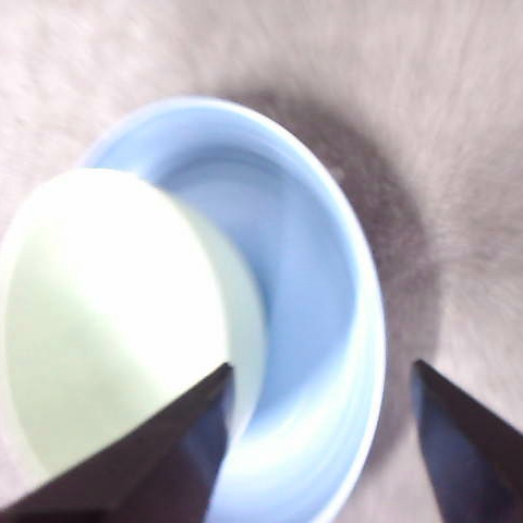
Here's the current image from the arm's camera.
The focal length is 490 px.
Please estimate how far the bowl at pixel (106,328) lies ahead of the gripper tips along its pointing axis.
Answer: 4.2 inches
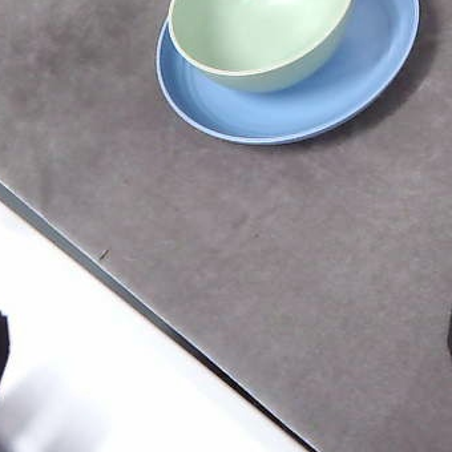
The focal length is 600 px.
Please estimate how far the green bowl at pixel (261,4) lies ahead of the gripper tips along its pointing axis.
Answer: 15.5 inches
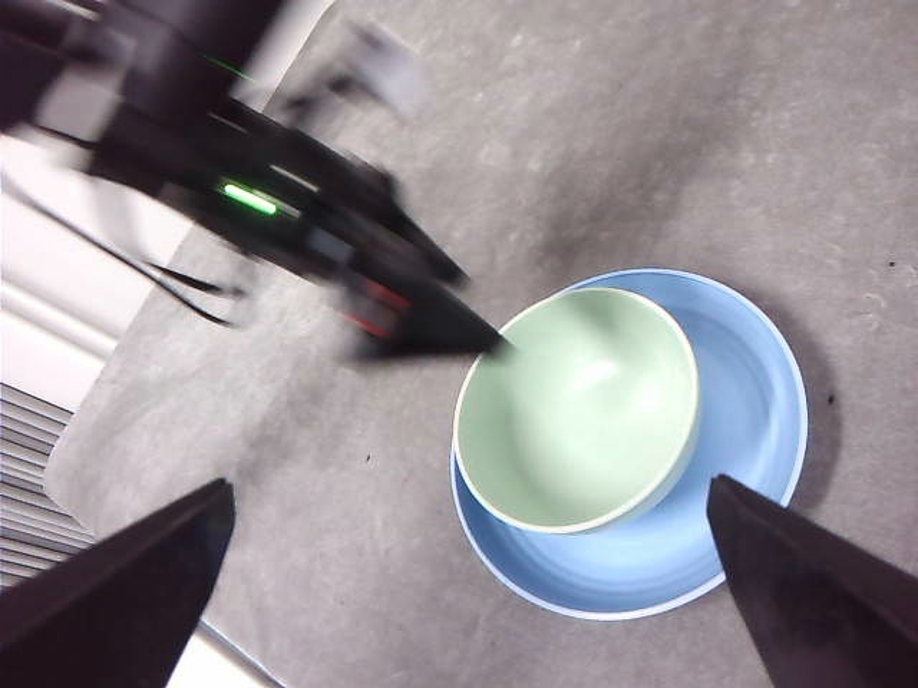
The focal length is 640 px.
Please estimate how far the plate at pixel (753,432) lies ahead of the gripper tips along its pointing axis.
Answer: 7.3 inches
